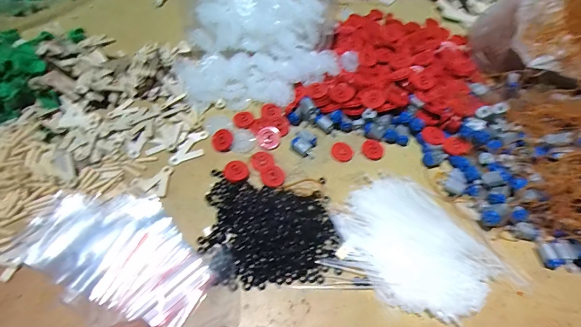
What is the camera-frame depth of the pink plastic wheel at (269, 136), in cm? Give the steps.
Opposite edges: (255, 136), (281, 136)
Real span across the line of sight ~ 3.7 cm
Apparent span = 281 - 255 = 26 px
Focal length ~ 300 px
Depth = focal length * real span / apparent span = 300 * 3.7 / 26 = 42.7 cm
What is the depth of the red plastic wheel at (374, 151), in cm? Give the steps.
Opposite edges: (361, 150), (384, 150)
Real span across the line of sight ~ 3.3 cm
Apparent span = 384 - 361 = 23 px
Depth = focal length * real span / apparent span = 300 * 3.3 / 23 = 43.0 cm
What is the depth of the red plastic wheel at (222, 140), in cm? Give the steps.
Opposite edges: (222, 128), (222, 152)
Real span across the line of sight ~ 3.4 cm
Apparent span = 152 - 128 = 24 px
Depth = focal length * real span / apparent span = 300 * 3.4 / 24 = 42.5 cm
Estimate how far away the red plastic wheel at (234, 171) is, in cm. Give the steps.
Opposite edges: (222, 171), (249, 171)
Real span across the line of sight ~ 3.6 cm
Apparent span = 249 - 222 = 27 px
Depth = focal length * real span / apparent span = 300 * 3.6 / 27 = 40.0 cm
